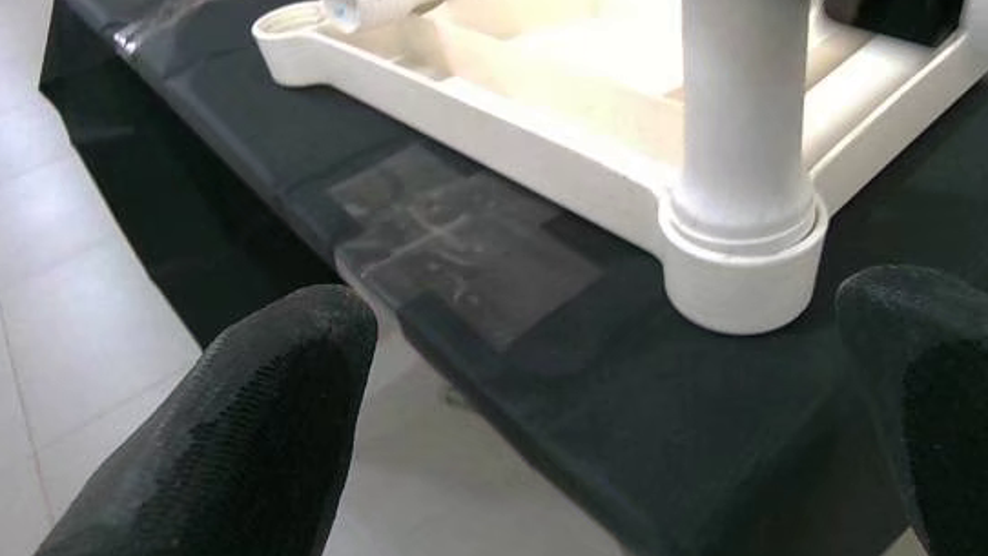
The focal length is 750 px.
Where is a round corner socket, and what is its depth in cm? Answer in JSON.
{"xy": [730, 294], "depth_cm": 23.0}
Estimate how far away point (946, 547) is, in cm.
7.9
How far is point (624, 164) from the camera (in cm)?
27.8
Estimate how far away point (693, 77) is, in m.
0.21
